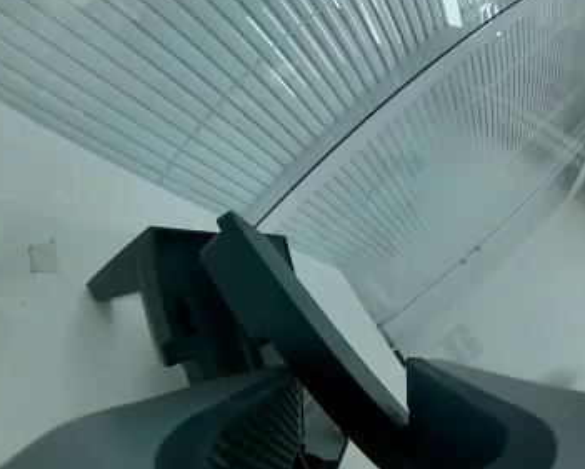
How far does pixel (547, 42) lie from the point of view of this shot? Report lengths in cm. 32.3 centimetres
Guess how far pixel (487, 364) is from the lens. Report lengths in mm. 1442 millimetres
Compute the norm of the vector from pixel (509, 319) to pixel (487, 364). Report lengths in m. 0.406 metres
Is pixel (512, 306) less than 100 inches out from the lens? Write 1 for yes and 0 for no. 1
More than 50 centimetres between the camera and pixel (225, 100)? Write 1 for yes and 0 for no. 0
